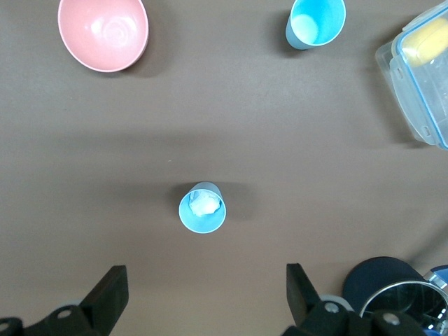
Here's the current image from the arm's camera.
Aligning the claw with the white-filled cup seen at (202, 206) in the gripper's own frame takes 2.7 centimeters left and 4.6 centimeters down.
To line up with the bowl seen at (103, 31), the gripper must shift left.
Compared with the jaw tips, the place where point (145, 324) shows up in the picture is lower.
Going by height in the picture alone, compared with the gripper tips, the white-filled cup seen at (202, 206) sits higher.
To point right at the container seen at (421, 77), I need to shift 30.6 centimeters right and 16.8 centimeters up.
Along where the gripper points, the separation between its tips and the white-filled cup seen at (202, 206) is 32.1 centimeters.
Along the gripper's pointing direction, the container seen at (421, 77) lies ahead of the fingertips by 25.6 centimeters.
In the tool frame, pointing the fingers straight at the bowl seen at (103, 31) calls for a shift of 18.7 centimeters left and 25.2 centimeters up.
